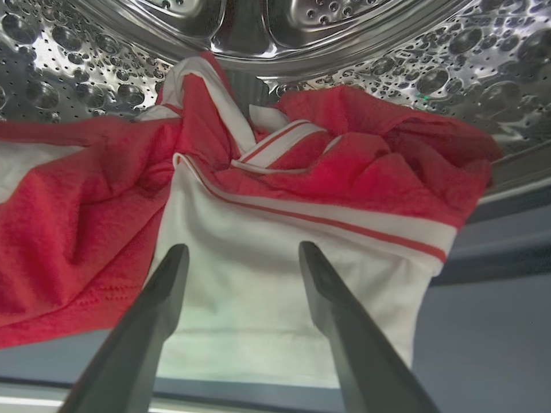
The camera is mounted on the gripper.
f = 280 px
Depth-wise, of pixel 162,152 and pixel 531,20, the nearer is pixel 162,152.
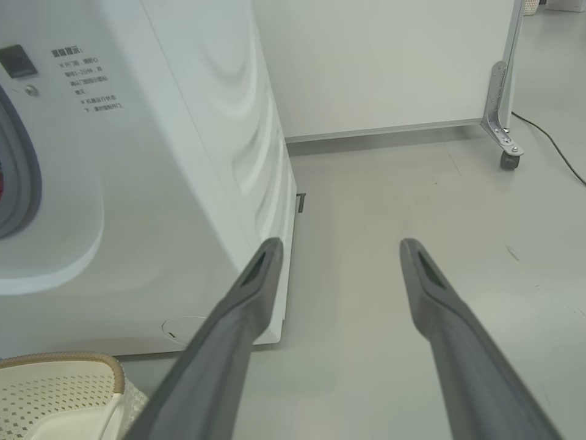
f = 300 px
Depth-wise, of pixel 110,209 and pixel 334,116, the nearer is pixel 110,209.
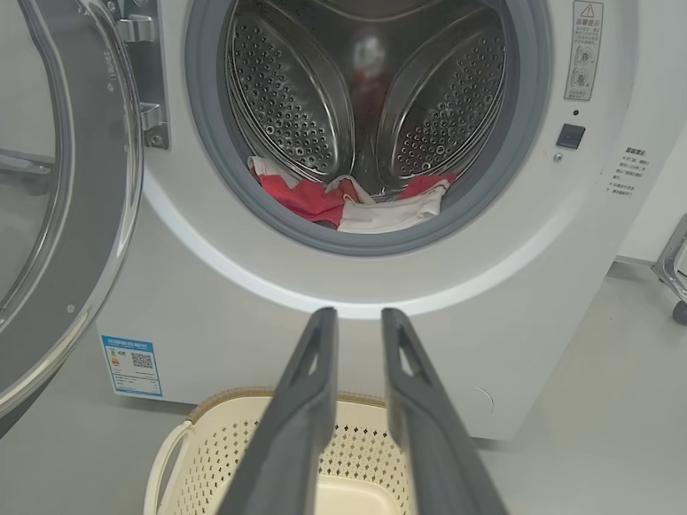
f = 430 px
Depth-wise, of pixel 596,38 and pixel 66,270, the nearer is pixel 66,270.
